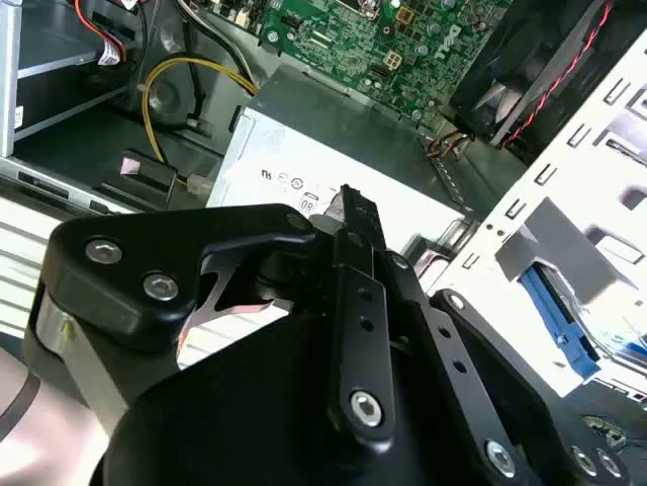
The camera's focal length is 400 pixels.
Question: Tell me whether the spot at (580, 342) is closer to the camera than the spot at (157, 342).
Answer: nope

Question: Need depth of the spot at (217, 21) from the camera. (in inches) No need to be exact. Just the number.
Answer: 12

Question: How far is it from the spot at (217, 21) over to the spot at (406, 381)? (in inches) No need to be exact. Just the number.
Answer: 12

